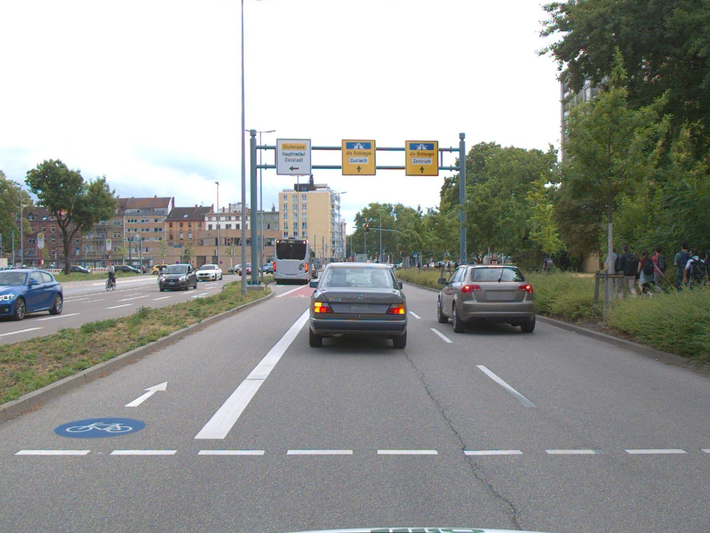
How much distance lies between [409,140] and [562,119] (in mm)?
21439

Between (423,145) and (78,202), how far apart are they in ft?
155

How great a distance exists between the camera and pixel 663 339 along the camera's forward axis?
38.2 feet

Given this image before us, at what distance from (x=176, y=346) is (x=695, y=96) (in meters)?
22.1

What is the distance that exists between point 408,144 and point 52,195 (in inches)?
1801

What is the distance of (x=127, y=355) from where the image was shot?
1038cm

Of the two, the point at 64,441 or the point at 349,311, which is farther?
the point at 349,311

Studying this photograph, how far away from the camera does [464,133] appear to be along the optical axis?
37.0m

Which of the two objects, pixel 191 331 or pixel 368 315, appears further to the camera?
pixel 191 331

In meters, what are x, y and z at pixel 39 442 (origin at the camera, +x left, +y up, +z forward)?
(2.59, -1.38, 6.03)

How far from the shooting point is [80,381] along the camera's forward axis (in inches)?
332

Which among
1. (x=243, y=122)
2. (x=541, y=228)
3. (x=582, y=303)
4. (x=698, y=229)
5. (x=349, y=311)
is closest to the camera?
(x=349, y=311)

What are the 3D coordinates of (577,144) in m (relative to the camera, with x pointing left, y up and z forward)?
(-4.83, 2.54, 15.37)

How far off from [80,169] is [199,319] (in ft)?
203

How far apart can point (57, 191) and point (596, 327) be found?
65.7 meters

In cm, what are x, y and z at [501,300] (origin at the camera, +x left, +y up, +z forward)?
(-297, -67, 1447)

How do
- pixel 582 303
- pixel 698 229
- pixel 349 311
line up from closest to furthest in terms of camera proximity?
pixel 349 311, pixel 582 303, pixel 698 229

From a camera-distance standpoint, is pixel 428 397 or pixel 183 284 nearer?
pixel 428 397

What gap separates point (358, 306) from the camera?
36.7 feet

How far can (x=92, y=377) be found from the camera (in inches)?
347

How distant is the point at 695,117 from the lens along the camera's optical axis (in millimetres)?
25677

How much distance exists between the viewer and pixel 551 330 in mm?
15663

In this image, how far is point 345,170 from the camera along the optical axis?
119 feet
